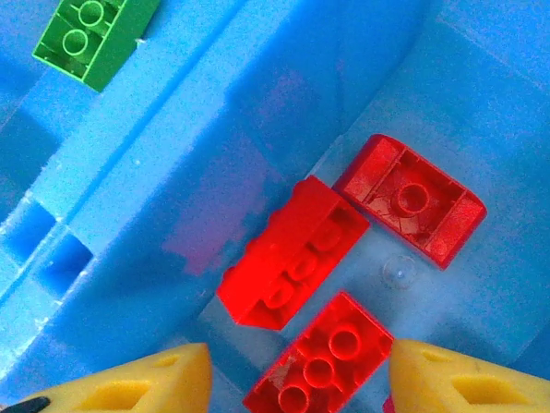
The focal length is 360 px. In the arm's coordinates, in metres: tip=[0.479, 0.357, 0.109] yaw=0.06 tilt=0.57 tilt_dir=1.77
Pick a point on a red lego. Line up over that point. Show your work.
Red lego: at (345, 344)
Where the gripper would land: (313, 322)
Error right in the image ≈ 0.013 m
Error up in the image ≈ -0.009 m
Image right, in the arm's axes = (cos(yaw), sin(yaw)) = (cos(0.06), sin(0.06)) = (0.998, 0.060)
Image up, in the arm's axes = (-sin(yaw), cos(yaw)) = (-0.060, 0.998)
Move = error right × image right + error up × image up = 0.013 × (0.998, 0.060) + (-0.009) × (-0.060, 0.998) = (0.014, -0.008) m
New position = tip + move = (0.479, 0.357) + (0.014, -0.008) = (0.493, 0.349) m
Length of the move = √(0.014² + (-0.008)²) = 0.016 m
Already lined up (within 0.02 m)? 0.016 < 0.02, so yes
